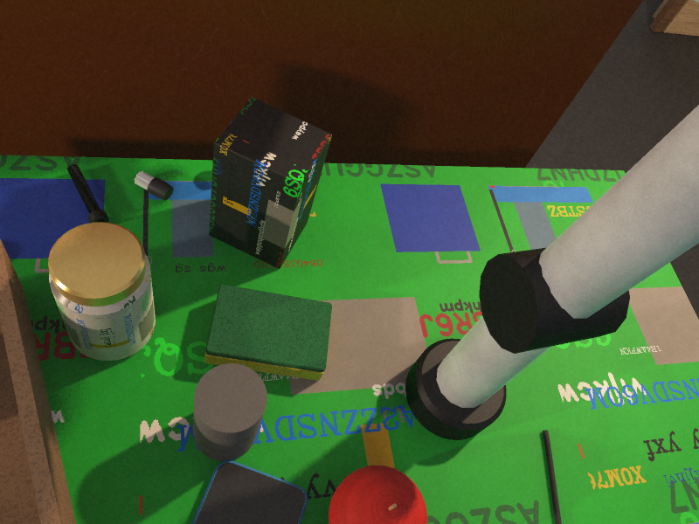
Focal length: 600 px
distance between the box at column 265, row 181 and the bolt at column 87, row 196: 17.8 cm.
more distant of the sponge at column 269, row 333 / pixel column 638, row 132: Pixel column 638, row 132.
the bolt at column 87, row 196 depth: 52.5 cm.
deeper object, the box at column 265, row 181 vs the plug at column 154, row 185: The plug.
pixel column 320, row 487 camera distance: 45.0 cm.
sensor-to-pixel column 297, row 336 distance: 48.4 cm.
pixel column 24, row 513/pixel column 593, row 257 closer to camera: Pixel column 593, row 257.
pixel column 147, row 331 depth: 46.0 cm.
